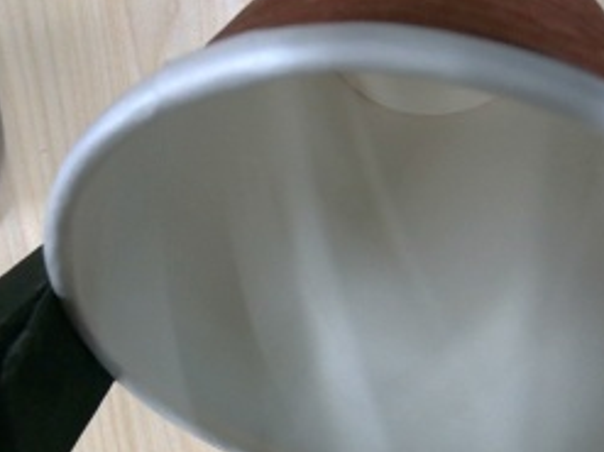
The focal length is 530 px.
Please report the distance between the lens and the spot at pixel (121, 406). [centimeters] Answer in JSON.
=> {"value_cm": 24.6}
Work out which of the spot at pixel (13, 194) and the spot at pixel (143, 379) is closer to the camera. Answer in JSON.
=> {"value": "spot at pixel (143, 379)"}
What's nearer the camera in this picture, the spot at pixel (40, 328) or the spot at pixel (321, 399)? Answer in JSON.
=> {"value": "spot at pixel (40, 328)"}
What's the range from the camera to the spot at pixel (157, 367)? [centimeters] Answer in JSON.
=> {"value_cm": 8.4}
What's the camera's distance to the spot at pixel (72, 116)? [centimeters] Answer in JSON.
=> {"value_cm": 22.0}
